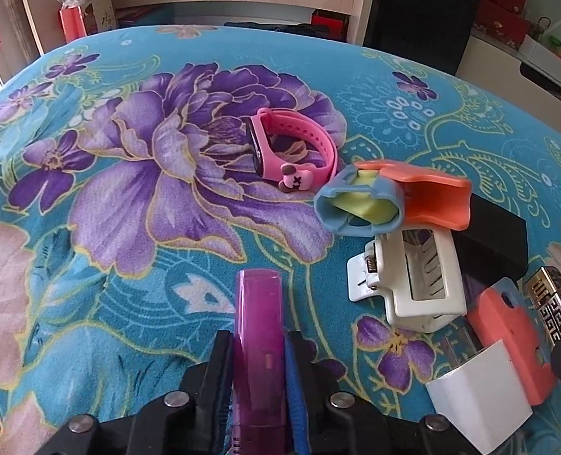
| the surface at (286, 438) camera depth | 3.8 inches |
| purple tube pixel | (257, 357) |
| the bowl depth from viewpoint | Not in view |
